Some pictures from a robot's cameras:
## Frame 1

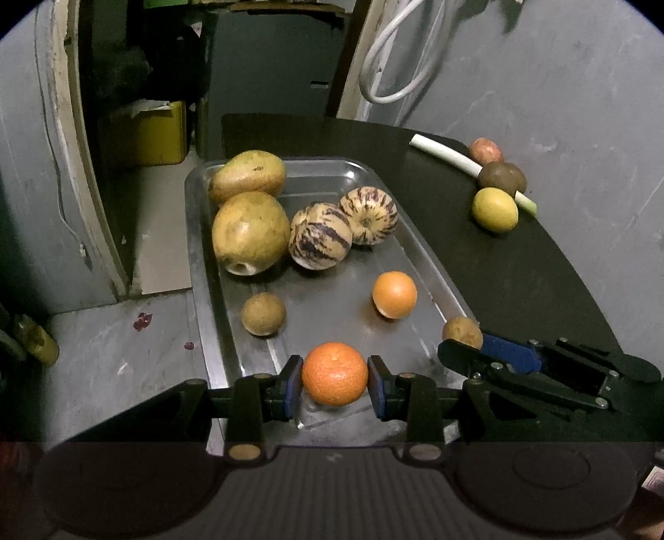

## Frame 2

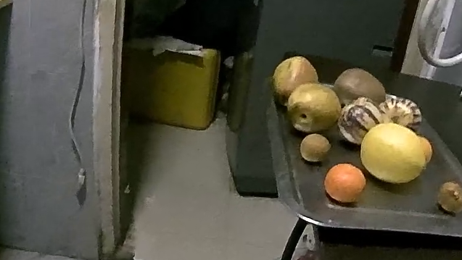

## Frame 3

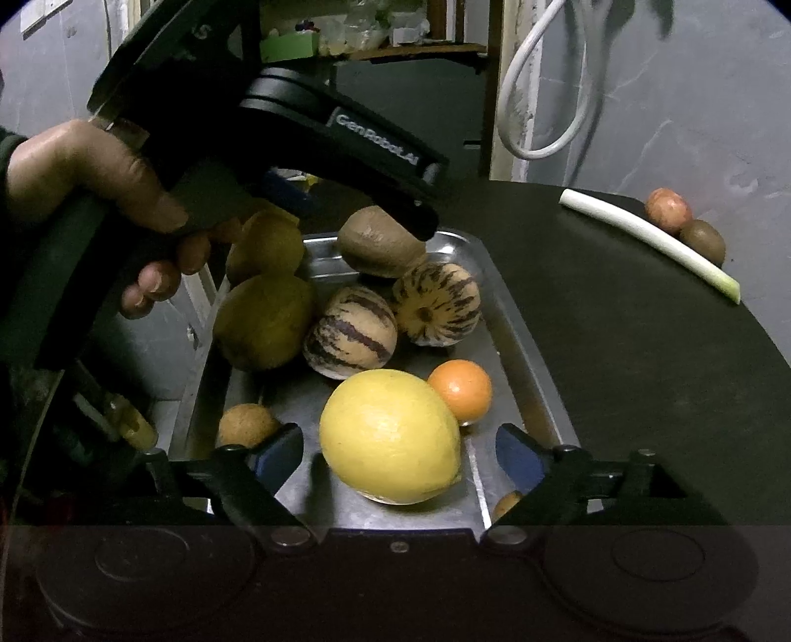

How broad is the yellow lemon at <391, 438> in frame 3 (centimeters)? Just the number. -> 6
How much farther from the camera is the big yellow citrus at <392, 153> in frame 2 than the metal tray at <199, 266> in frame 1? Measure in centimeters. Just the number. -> 20
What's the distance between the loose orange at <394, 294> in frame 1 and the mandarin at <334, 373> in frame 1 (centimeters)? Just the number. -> 9
